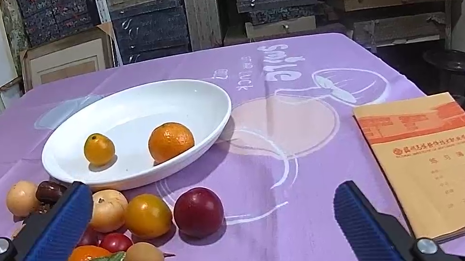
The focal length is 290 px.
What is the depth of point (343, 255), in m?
0.177
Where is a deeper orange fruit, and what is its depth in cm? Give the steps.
Pixel: (170, 140)
Edge pixels: (149, 151), (188, 129)
Size in the image = √((188 − 149)² + (151 − 129)²) = 45 px
True size ≈ 4.7 cm
Distance from the camera = focal length × true size ÷ size in the image = 290 × 4.7 ÷ 45 = 30.3 cm
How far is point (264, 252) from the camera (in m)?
0.199
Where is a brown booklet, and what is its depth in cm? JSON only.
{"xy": [453, 181], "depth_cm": 19.0}
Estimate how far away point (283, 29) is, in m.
1.369
